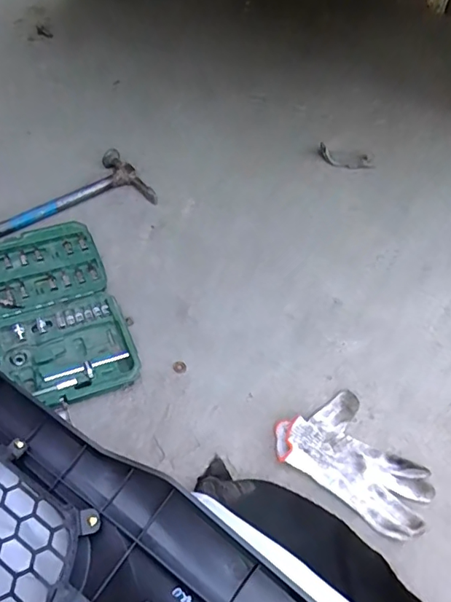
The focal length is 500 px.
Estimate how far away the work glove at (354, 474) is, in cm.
58.9
